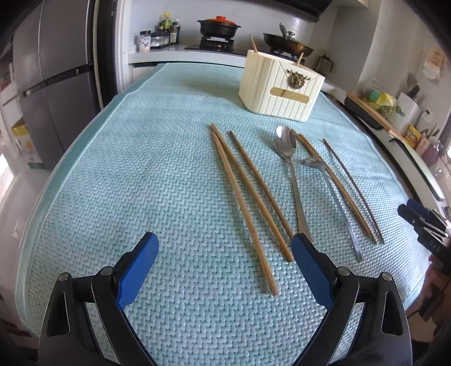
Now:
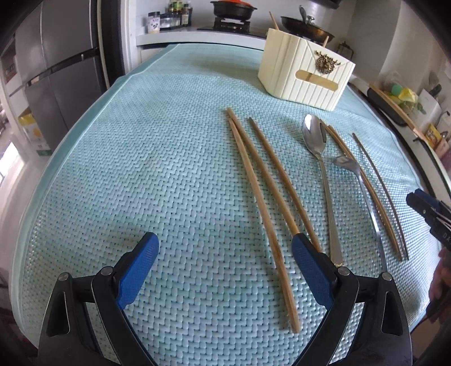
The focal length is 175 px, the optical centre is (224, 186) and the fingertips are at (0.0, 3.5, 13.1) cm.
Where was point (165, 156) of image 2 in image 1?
[162, 162]
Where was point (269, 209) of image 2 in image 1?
[245, 200]
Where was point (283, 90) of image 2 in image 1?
[260, 106]
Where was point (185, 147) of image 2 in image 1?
[178, 155]
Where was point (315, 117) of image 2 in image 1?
[286, 127]
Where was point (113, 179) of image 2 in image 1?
[120, 179]
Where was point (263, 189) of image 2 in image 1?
[240, 185]
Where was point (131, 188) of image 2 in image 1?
[136, 187]
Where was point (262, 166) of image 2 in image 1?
[240, 168]
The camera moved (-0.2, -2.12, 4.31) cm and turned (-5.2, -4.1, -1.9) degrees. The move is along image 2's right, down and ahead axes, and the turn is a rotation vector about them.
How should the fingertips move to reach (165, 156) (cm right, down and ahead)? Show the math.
In image 1: (162, 162)
Lens distortion: small
Corrected for the turn = (162, 162) rotated by (5.2, 4.1, 1.9) degrees = (176, 144)
Parallax in y = 144 − 156 = -12 px
Pixels from centre = 144 − 186 = -42 px
Depth = (focal length × move down − pixels from centre × move ahead) ÷ parallax = (175 × (-2.12) − (-42) × 4.31) ÷ (-12) = (-371 − (-181.02)) ÷ (-12) = -189.98 ÷ (-12) = 15.8 cm
Right of the camera ≈ -5.6 cm
Down from the camera ≈ -2.8 cm
From the fingertips = (right, down, depth) − fingertips = (-5.6, -2.8, 15.8) − (0.0, 3.5, 13.1) = (-5.6, -6.3, 2.7) cm
Between the fingers? no
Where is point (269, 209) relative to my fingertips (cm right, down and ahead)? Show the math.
In image 1: (245, 200)
Lens distortion: small
Corrected for the turn = (245, 200) rotated by (5.2, 4.1, 1.9) degrees = (258, 185)
Parallax in y = 185 − 209 = -24 px
Pixels from centre = 185 − 186 = -1 px
Depth = (focal length × move down − pixels from centre × move ahead) ÷ parallax = (175 × (-2.12) − (-1) × 4.31) ÷ (-24) = (-371 − (-4.31)) ÷ (-24) = -366.69 ÷ (-24) = 15.3 cm
Right of the camera ≈ 4.1 cm
Down from the camera ≈ 2.1 cm
From the fingertips = (right, down, depth) − fingertips = (4.1, 2.1, 15.3) − (0.0, 3.5, 13.1) = (4.1, -1.4, 2.2) cm
Between the fingers? no
